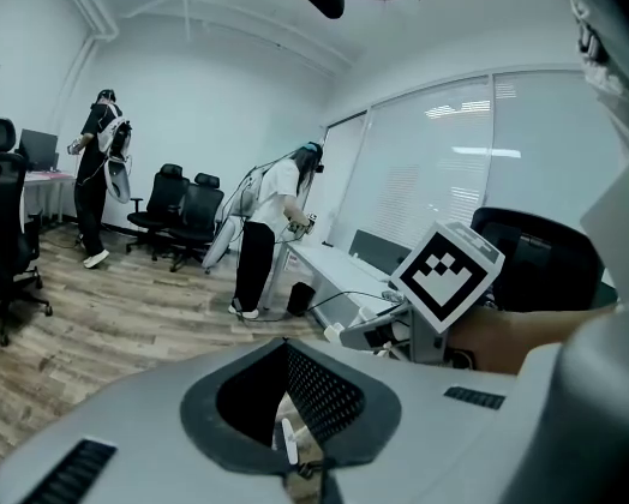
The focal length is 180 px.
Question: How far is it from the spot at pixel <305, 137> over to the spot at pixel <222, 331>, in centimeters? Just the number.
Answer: 284.0

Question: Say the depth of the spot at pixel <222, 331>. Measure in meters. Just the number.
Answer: 1.219

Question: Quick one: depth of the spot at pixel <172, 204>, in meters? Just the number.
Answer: 1.902

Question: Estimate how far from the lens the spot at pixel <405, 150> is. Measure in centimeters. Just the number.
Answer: 135.1

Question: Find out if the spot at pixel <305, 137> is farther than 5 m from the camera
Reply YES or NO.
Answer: NO

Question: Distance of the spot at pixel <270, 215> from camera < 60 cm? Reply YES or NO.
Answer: NO

